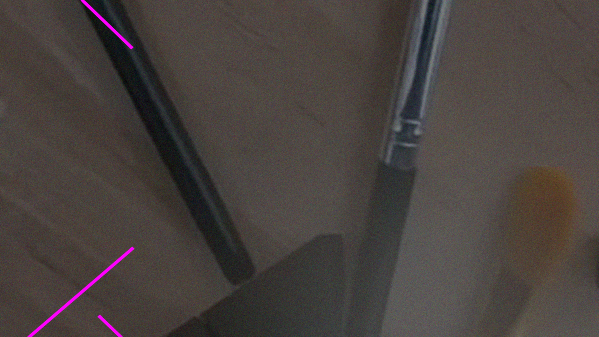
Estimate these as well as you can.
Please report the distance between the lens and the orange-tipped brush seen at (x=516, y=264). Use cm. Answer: 10.6 centimetres
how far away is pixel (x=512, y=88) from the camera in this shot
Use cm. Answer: 9.9 centimetres
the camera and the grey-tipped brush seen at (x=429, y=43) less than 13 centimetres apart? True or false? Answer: true
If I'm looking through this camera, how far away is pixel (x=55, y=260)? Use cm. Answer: 12.4 centimetres
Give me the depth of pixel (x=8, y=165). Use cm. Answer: 12.0 centimetres
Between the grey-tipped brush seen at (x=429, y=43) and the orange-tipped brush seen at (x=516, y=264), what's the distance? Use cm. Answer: 4.0 centimetres
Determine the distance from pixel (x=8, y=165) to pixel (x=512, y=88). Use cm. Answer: 8.4 centimetres
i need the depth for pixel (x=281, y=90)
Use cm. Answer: 10.7 centimetres
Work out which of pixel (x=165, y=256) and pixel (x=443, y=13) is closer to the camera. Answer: pixel (x=443, y=13)
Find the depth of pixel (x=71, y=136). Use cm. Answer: 11.6 centimetres
